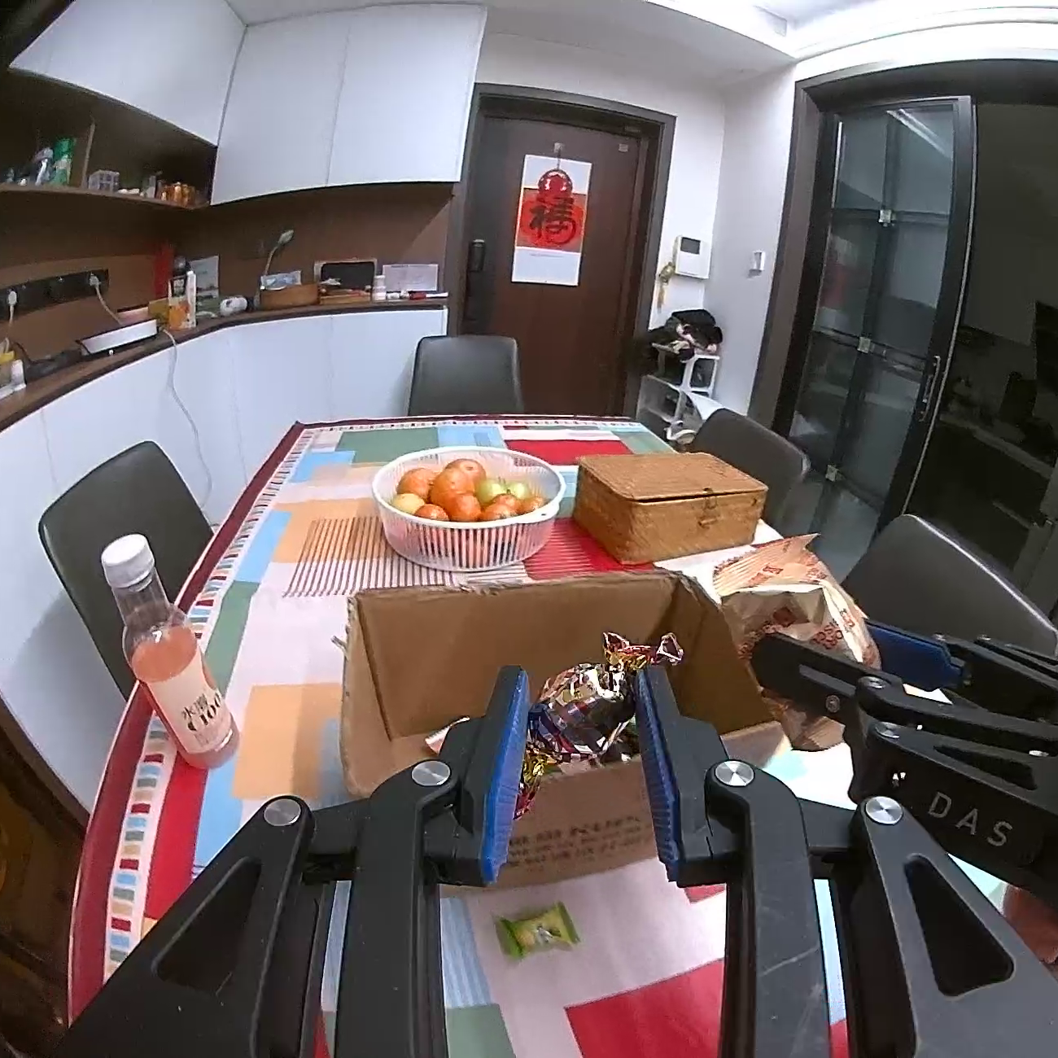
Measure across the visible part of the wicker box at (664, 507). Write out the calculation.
Actual span ≈ 28.3 cm
Edges: (573, 510), (763, 505)
Span in the image = √((763 - 573)² + (510 - 505)²) = 190 px
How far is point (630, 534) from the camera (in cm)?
62.4
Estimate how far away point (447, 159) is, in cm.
138.6
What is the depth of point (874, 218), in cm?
125.3
